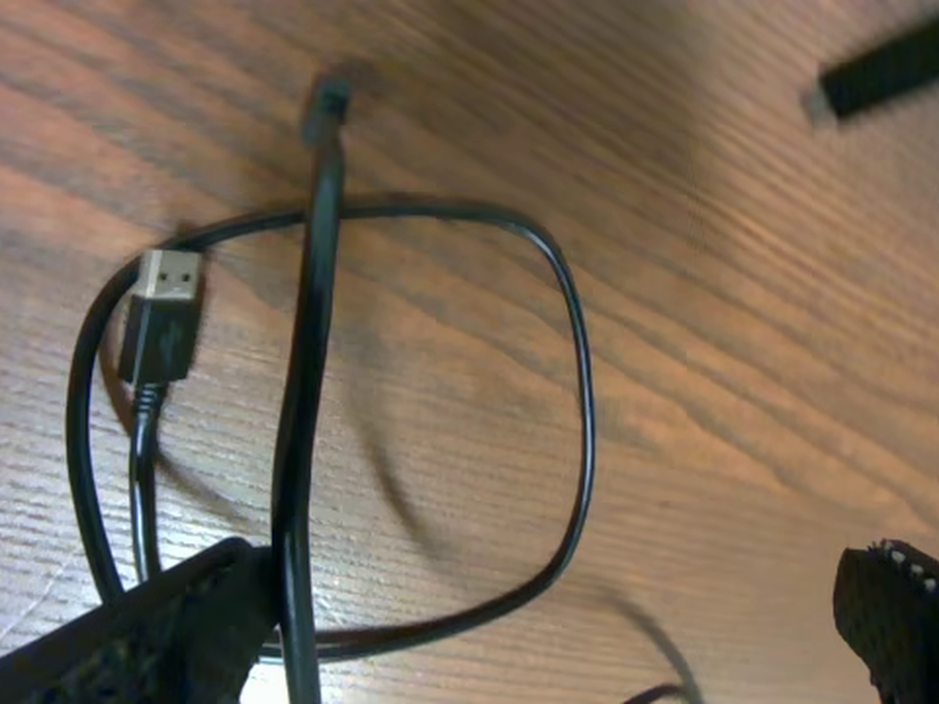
Query: Let me know the length of the black USB plug @ (163, 313).
Result: 3.4 cm
Query: What's the z-distance of the black USB plug @ (163, 313) from the camera?
Result: 15.9 cm
